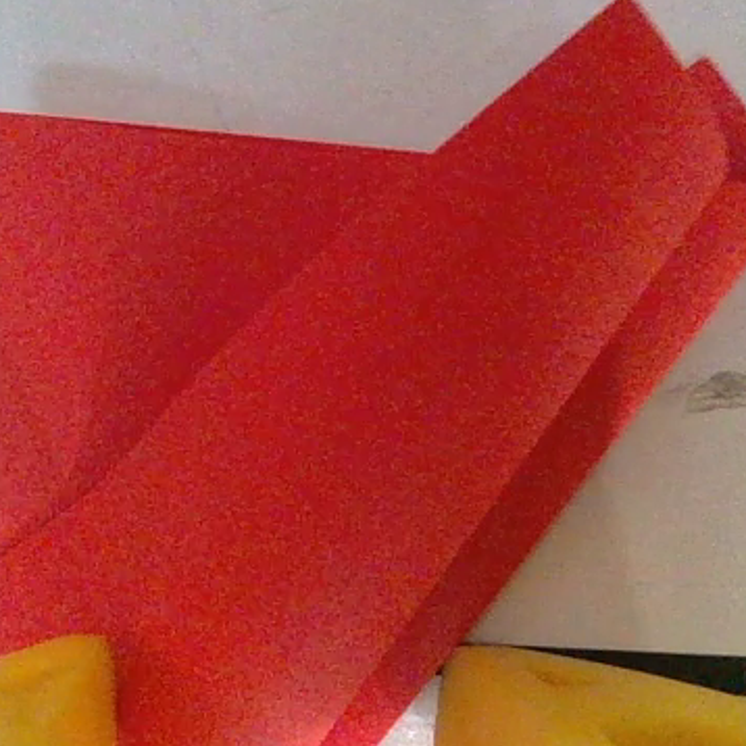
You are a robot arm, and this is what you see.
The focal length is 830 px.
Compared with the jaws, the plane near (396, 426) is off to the right.
